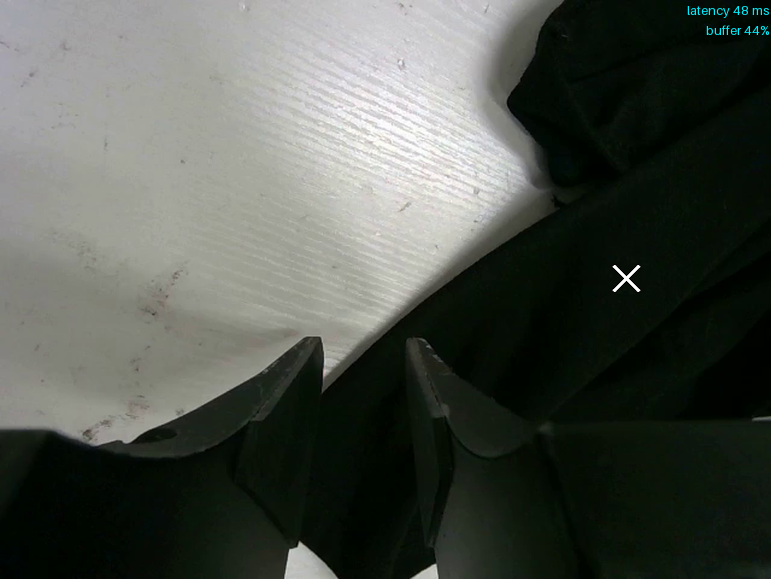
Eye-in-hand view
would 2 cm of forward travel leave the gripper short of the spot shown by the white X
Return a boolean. true
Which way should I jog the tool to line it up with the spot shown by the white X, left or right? right
